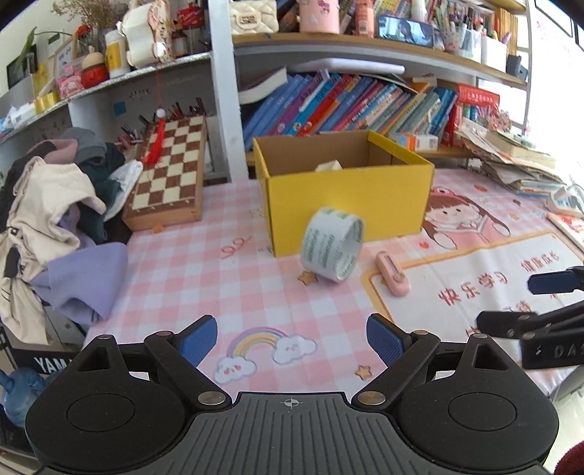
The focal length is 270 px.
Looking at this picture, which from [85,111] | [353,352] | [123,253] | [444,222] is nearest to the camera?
[353,352]

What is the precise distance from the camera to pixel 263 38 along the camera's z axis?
430 mm

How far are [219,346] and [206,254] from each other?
0.546 feet

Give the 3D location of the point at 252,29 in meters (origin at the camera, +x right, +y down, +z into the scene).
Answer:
(-0.083, -0.457, 0.417)

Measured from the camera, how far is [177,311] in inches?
11.96

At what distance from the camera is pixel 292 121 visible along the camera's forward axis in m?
0.62

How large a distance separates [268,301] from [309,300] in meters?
0.05

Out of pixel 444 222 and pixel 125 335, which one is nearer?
pixel 125 335

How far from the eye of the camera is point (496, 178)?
0.60 meters

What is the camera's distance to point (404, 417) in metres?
0.05

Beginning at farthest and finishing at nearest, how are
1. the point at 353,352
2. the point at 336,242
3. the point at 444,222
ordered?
the point at 444,222
the point at 336,242
the point at 353,352

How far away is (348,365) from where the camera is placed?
24.3cm

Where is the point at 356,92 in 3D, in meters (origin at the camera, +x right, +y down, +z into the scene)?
(0.160, -0.406, 0.594)

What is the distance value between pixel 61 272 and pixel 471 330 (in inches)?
20.94

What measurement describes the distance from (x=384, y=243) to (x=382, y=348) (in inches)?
11.75

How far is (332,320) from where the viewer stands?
0.29 meters

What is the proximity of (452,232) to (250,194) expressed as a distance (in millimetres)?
389

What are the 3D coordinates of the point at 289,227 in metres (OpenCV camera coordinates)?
(-0.004, -0.033, 0.352)

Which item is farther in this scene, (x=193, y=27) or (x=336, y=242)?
(x=193, y=27)

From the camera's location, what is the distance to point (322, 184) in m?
0.32

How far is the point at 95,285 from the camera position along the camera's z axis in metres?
0.28

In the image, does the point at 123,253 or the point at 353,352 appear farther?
the point at 123,253

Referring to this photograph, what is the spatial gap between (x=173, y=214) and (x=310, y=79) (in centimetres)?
45.1
